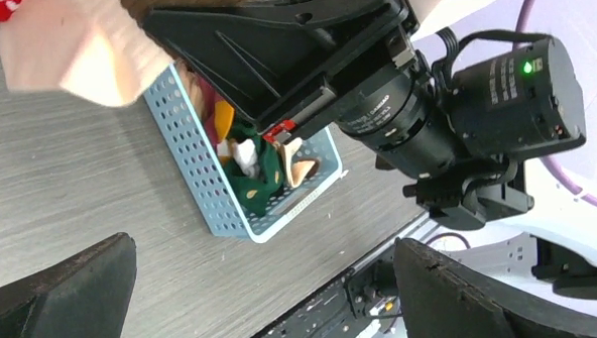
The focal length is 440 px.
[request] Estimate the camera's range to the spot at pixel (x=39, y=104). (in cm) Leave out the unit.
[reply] 42
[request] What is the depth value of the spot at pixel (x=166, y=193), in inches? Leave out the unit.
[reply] 20
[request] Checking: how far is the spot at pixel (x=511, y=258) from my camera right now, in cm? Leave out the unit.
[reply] 55
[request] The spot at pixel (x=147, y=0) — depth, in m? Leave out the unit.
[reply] 0.22
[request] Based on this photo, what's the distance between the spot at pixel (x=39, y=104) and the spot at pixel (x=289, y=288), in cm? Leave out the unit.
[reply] 41
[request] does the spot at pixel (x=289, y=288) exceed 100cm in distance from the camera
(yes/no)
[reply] no
